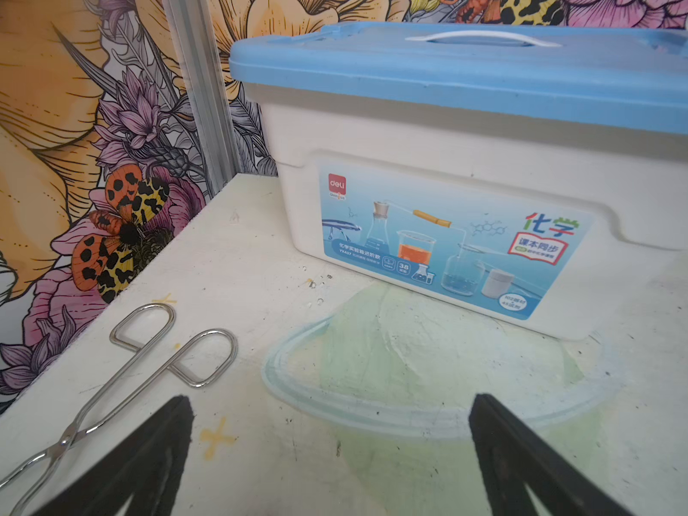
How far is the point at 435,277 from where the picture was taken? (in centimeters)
24.3cm
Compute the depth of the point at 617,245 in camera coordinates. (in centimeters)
17.0cm
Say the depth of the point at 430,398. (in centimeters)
20.6cm
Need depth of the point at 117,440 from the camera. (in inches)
7.2in
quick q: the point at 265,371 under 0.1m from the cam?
No
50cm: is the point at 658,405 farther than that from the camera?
No
